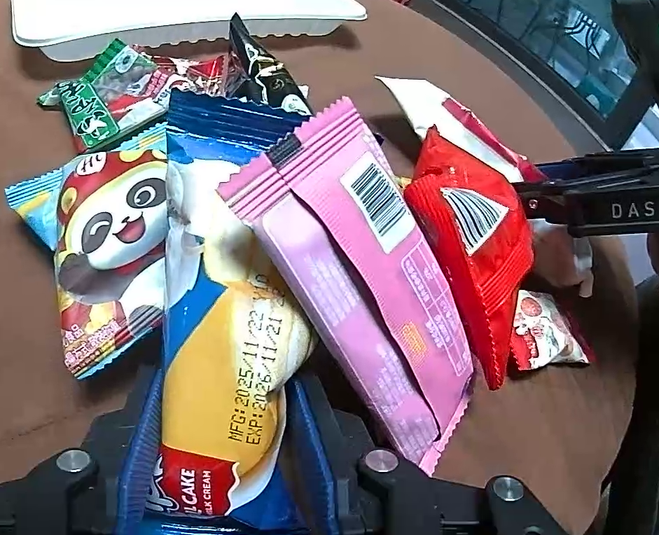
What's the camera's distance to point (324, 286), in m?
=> Roughly 0.094 meters.
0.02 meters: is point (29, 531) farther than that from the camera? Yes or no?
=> yes
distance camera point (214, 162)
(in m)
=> The camera is 0.104 meters from point (214, 162).
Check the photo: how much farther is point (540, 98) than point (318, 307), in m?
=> It's 1.633 meters deeper.
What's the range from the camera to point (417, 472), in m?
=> 0.075 meters, roughly.
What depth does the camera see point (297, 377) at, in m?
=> It's 0.102 meters away.
